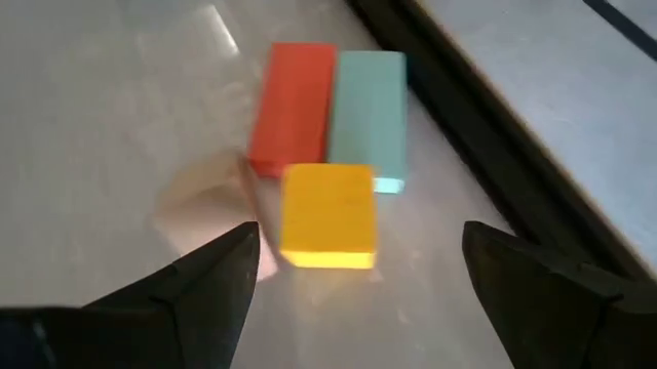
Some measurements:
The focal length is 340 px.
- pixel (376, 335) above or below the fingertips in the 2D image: below
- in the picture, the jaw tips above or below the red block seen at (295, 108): below
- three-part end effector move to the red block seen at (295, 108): left: 2 cm, then up: 4 cm, then forward: 4 cm
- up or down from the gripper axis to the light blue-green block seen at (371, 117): up
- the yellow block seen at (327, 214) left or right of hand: left
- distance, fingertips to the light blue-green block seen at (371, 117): 5 cm
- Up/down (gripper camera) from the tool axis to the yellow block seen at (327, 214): up
